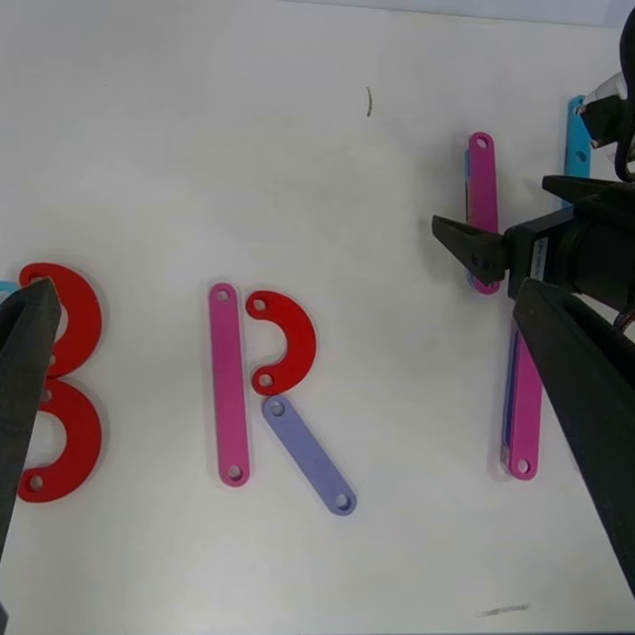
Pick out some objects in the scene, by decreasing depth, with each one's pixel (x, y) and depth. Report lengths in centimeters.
blue strip: [578, 152]; 47.6 cm
red curved piece: [280, 377]; 38.0 cm
purple strip: [322, 475]; 36.9 cm
red curved piece: [78, 300]; 36.5 cm
red curved piece: [79, 417]; 34.8 cm

